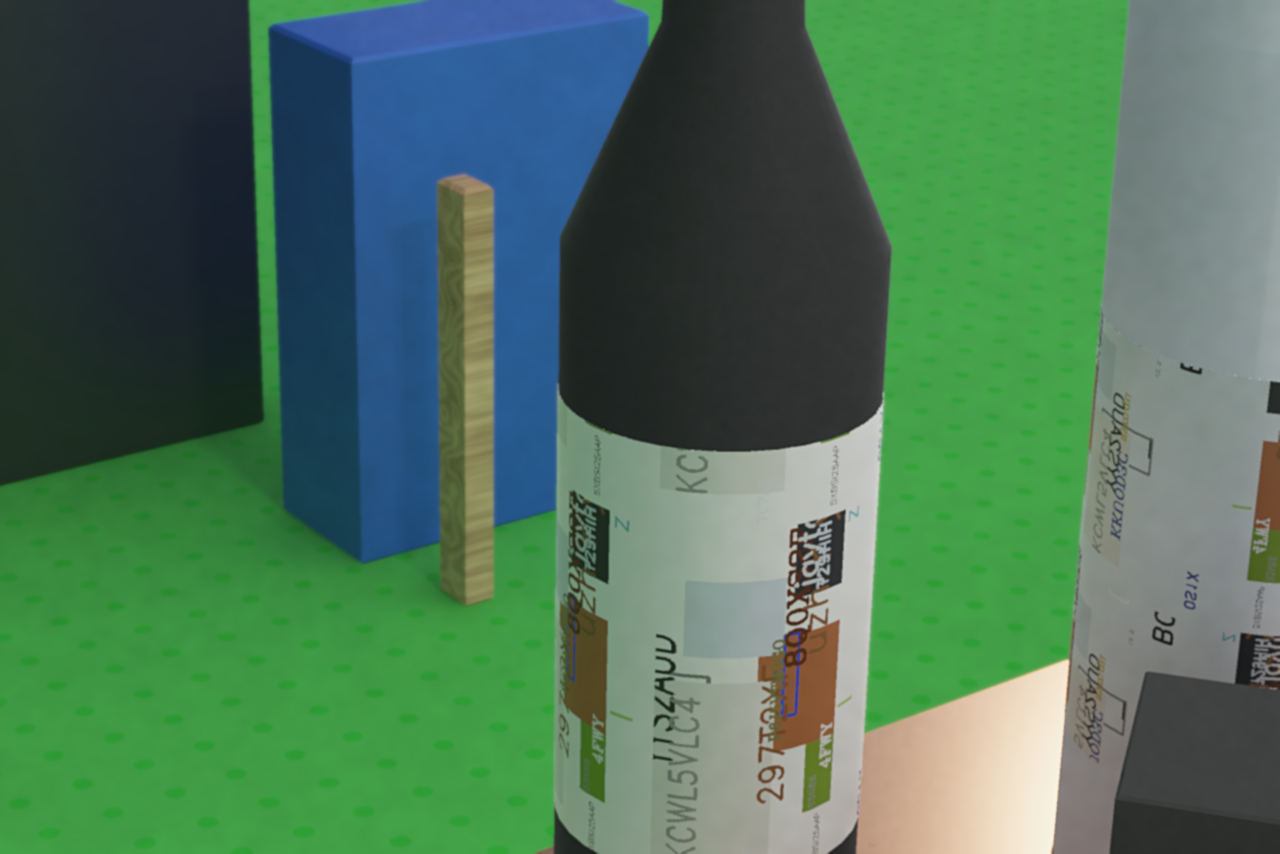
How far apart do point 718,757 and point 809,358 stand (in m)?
0.099

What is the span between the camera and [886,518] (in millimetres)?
2710

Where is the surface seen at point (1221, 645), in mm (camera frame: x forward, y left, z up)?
(667, -141, -53)

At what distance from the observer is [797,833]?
2.137 ft

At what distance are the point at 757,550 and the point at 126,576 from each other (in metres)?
2.006

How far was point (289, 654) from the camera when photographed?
2418 millimetres

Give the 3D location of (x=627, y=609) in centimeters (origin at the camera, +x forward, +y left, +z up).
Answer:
(62.8, 0.3, -4.2)

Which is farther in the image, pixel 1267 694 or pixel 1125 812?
pixel 1267 694

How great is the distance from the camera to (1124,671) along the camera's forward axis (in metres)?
0.687

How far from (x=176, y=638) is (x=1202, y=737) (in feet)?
6.286

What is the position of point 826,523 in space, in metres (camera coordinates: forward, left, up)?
(0.622, -0.042, -0.022)

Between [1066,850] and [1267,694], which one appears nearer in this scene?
[1267,694]

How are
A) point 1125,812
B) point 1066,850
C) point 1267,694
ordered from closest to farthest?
point 1125,812 → point 1267,694 → point 1066,850

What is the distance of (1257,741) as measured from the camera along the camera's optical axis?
0.605 metres

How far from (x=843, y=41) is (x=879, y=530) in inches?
73.39

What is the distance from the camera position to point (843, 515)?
626mm

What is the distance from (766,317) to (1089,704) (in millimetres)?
168

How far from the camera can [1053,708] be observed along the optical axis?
2.671 feet

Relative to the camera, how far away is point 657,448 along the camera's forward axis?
23.99 inches

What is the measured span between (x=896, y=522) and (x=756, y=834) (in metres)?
2.068

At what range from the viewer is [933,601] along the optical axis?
2.541m

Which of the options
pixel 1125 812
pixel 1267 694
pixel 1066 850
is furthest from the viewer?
pixel 1066 850
